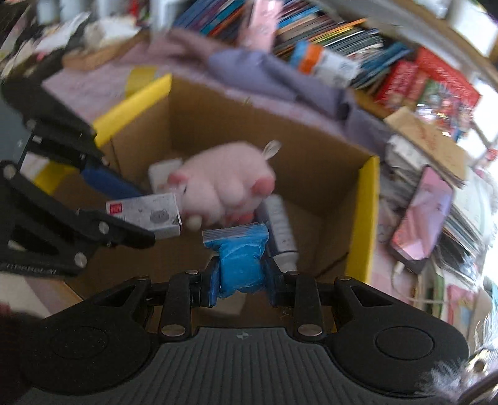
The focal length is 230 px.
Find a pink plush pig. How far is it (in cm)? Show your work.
Pixel: (222, 183)
Endpoints: (174, 191), (275, 178)
Apparent span = sqrt((275 - 174)**2 + (191 - 178)**2) = 102 px
Physical span ~ 9.0 cm
Depth = focal length * physical span / apparent span = 230 * 9.0 / 102 = 20.3 cm
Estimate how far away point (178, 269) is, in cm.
22.5
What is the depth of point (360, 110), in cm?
44.4
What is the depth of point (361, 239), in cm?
15.1
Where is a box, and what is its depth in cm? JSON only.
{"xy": [327, 179], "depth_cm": 23.6}
